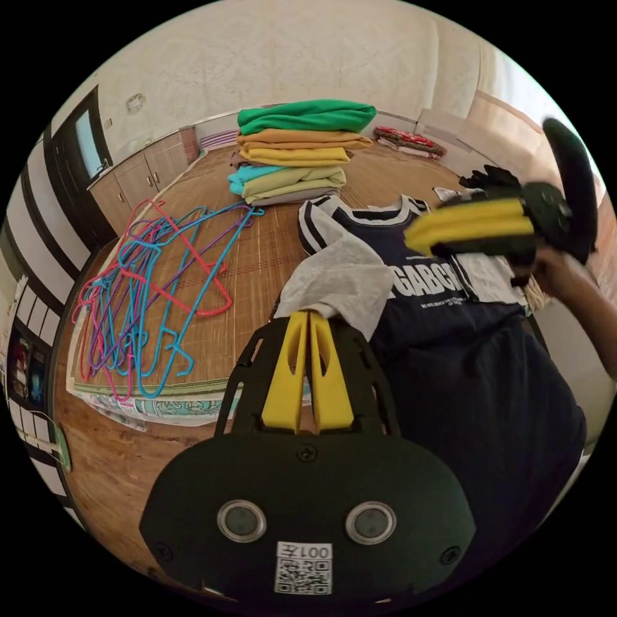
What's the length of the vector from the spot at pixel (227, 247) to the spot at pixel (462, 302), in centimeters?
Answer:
42.8 centimeters
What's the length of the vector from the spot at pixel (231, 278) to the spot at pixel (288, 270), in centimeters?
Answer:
9.8 centimeters
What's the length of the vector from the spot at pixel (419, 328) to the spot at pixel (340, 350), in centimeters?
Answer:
18.2 centimeters
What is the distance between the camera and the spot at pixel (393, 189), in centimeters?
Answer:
51.8 centimeters
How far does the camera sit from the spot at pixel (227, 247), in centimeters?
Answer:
29.9 centimeters
